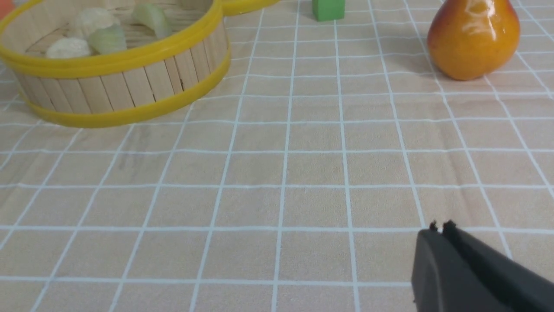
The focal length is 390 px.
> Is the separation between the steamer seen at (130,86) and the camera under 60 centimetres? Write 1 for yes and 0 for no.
1
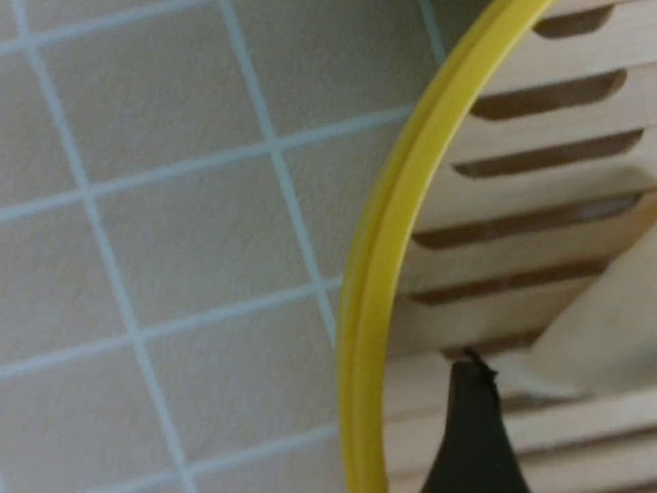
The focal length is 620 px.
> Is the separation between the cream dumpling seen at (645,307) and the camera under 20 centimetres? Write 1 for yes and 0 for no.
1
